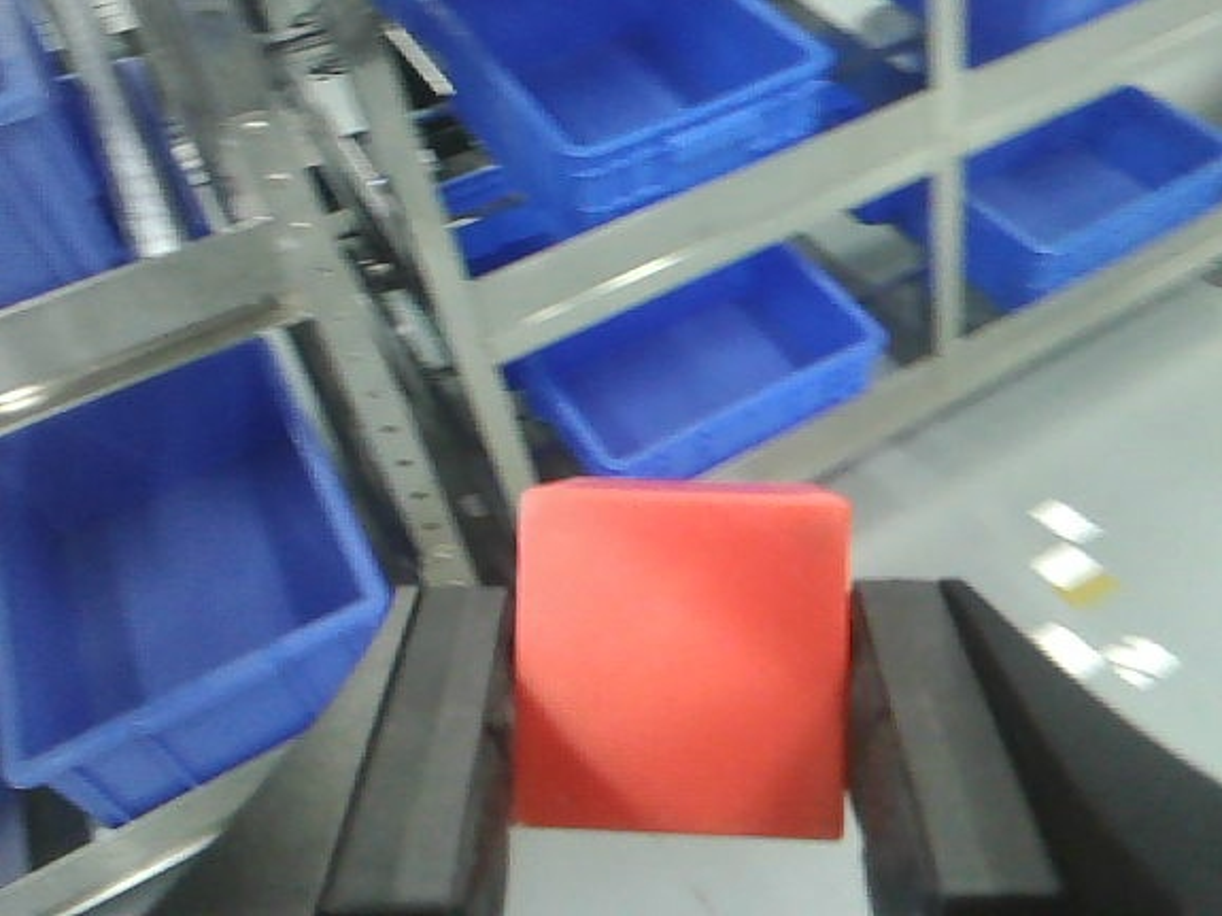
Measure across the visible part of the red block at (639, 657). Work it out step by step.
True size ≈ 3.4 cm
Edges: (518, 654), (847, 663)
Size in pixels = √((847 - 518)² + (663 - 654)²) = 329 px
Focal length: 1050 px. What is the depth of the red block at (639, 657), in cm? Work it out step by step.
Distance from the camera = focal length · true size / size in pixels = 1050 · 3.4 / 329 = 10.9 cm
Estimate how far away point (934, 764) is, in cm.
8.7
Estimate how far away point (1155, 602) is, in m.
1.283
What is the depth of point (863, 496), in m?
1.502
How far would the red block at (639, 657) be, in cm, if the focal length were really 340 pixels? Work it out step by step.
Distance from the camera = focal length · true size / size in pixels = 340 · 3.4 / 329 = 3.5 cm
